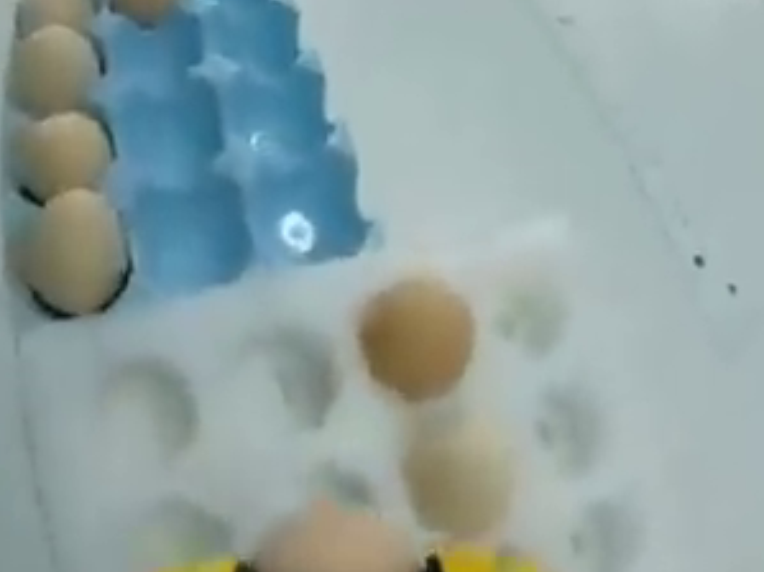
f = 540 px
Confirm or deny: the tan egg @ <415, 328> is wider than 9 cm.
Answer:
no
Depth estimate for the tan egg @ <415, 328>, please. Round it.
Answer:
about 18 cm
